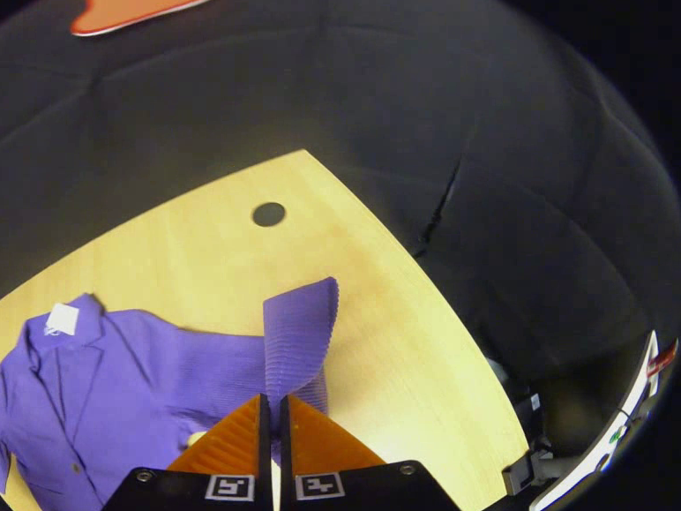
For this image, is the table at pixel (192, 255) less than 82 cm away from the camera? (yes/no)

Yes

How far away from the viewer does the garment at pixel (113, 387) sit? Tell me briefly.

Looks like 22.7 cm.

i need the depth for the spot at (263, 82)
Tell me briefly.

Close to 32.3 cm.

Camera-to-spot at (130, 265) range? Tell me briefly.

Estimated at 36.0 cm.

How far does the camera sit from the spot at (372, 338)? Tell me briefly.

Looks like 30.8 cm.

